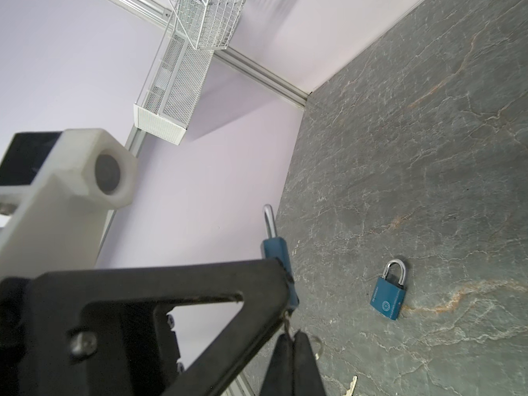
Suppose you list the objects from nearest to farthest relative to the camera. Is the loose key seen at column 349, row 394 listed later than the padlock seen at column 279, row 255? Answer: Yes
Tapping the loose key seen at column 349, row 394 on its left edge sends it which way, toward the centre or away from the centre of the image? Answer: Away from the centre
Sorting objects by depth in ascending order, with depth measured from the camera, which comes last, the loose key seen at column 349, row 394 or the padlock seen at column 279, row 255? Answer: The loose key
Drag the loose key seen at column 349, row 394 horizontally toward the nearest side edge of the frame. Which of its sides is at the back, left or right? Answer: Left
